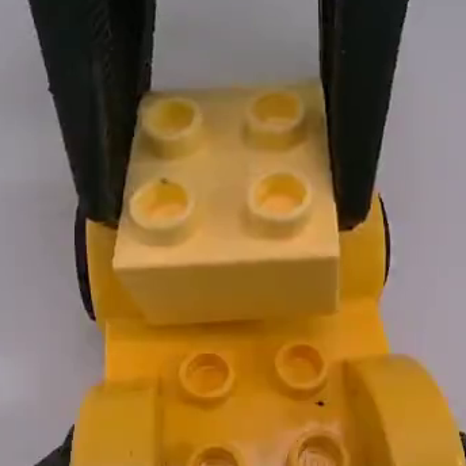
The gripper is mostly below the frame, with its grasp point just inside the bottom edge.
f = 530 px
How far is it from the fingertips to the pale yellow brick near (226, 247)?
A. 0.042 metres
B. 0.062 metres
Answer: A. 0.042 metres
